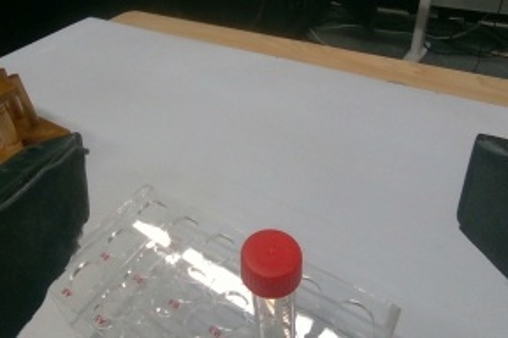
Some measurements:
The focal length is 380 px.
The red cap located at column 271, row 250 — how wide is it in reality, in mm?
Somewhere near 20 mm.
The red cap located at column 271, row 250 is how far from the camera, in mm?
Somewhere near 129 mm.
